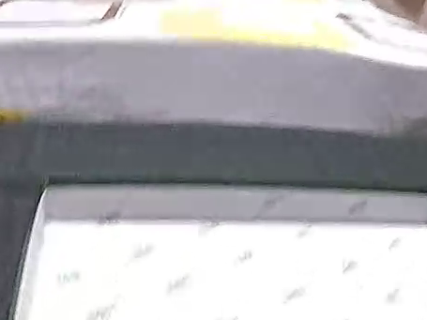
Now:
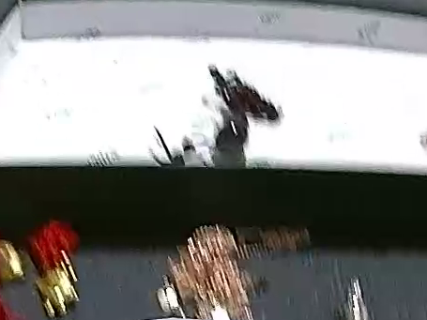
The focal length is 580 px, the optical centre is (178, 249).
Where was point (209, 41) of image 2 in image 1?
[218, 225]
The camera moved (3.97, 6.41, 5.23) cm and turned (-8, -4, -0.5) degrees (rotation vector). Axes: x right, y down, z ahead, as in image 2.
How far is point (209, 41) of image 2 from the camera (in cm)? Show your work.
Same point in image 1: (218, 225)
Lens distortion: too large to triangulate
Estimated depth ≈ 38.1 cm
